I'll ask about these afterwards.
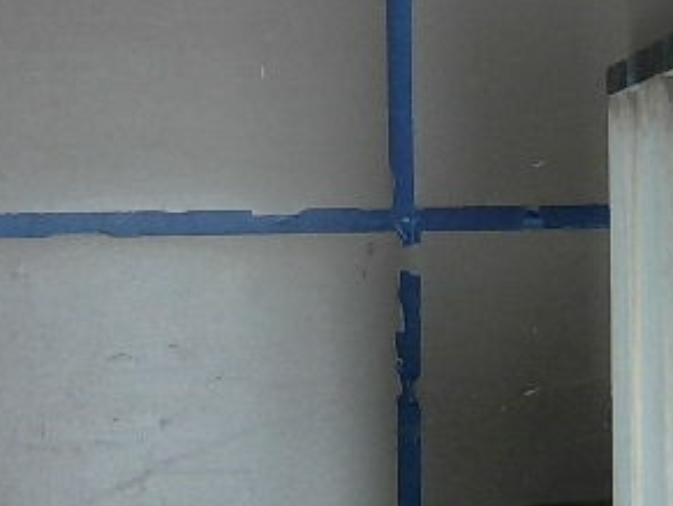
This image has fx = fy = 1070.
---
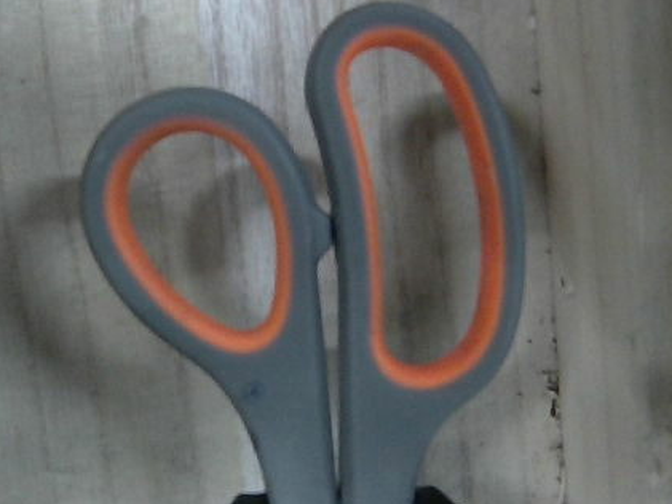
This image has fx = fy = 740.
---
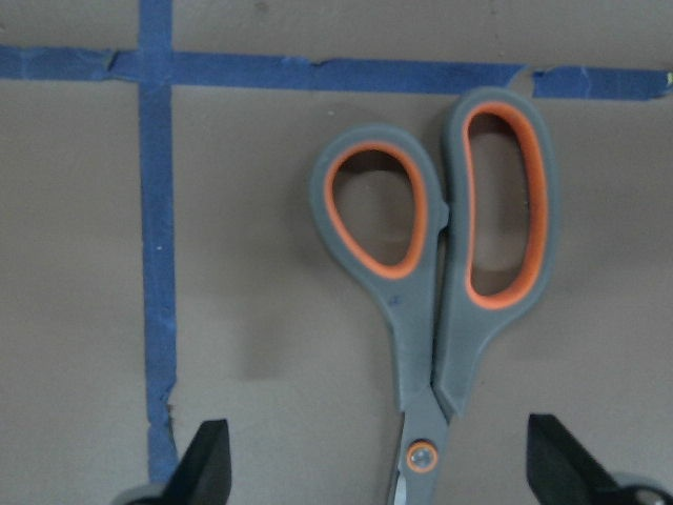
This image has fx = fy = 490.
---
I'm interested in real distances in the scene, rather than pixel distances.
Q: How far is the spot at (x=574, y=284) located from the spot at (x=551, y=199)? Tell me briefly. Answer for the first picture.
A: approx 38 mm
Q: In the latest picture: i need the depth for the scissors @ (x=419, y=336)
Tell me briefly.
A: 161 mm, roughly.
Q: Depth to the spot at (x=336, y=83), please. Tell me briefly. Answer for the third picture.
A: Roughly 154 mm.
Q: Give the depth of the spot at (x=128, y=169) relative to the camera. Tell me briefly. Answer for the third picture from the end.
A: Depth: 444 mm.
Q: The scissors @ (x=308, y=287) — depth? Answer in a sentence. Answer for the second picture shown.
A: It's roughly 127 mm from the lens.
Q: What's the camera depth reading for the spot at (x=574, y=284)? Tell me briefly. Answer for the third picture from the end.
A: Estimated at 446 mm.
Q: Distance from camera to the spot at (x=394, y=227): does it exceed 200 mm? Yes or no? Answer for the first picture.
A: Yes
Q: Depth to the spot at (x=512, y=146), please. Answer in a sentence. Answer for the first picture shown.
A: I'd say 439 mm.
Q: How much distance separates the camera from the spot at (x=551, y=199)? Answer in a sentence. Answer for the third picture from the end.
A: Its depth is about 442 mm.
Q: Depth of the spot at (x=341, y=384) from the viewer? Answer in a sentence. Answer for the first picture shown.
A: I'd say 454 mm.
